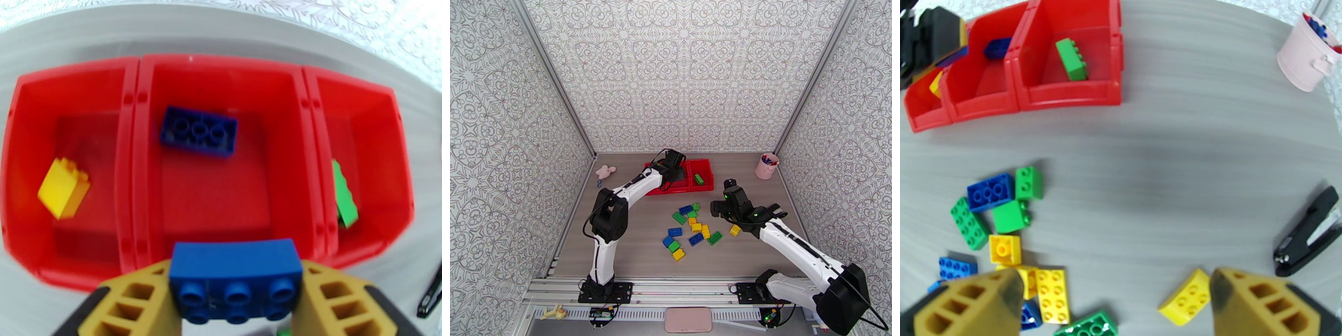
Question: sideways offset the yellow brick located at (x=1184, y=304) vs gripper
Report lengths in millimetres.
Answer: 61 mm to the right

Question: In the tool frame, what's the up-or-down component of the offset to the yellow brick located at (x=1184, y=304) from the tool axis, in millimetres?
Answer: 119 mm down

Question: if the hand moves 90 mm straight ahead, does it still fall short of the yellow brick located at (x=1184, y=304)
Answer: no

